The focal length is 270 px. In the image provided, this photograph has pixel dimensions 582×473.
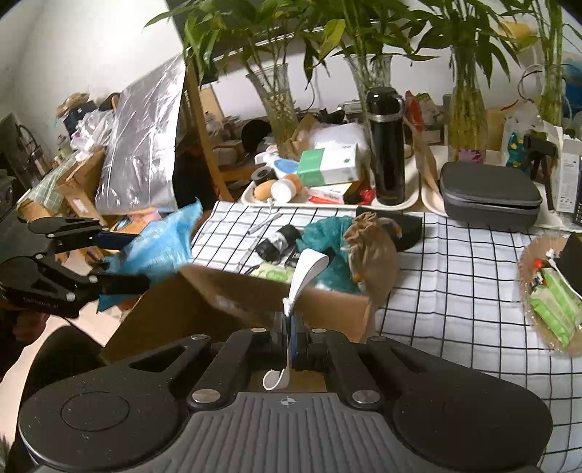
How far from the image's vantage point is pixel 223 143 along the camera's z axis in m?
1.151

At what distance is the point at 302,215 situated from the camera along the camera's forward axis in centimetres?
59.2

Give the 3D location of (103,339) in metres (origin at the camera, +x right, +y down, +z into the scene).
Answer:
(-0.944, 0.444, 1.109)

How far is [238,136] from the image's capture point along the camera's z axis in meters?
1.182

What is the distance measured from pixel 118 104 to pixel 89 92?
1048 mm

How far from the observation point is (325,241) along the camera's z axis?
0.375 metres

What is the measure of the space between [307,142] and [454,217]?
41.5 centimetres

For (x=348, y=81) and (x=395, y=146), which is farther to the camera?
(x=348, y=81)

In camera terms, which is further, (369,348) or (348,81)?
(348,81)

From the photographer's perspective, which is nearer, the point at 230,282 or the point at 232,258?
the point at 230,282

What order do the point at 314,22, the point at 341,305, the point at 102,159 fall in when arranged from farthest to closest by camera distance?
the point at 102,159, the point at 314,22, the point at 341,305

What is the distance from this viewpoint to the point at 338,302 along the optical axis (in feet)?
0.767

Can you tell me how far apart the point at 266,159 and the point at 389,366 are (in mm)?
767

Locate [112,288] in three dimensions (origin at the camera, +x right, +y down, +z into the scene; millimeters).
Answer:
(-148, 30, 195)

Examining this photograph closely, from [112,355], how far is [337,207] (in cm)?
48.8

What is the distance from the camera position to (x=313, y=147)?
2.151ft

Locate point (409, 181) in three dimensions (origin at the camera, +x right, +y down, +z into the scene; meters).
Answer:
(0.277, -0.162, 0.567)

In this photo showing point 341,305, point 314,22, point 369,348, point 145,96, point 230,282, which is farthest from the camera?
point 145,96

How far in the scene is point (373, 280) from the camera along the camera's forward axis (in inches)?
14.39

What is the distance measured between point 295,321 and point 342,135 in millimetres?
627

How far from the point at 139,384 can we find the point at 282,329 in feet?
0.211

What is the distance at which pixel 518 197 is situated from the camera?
343 millimetres

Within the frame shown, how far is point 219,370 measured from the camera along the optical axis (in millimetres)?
66
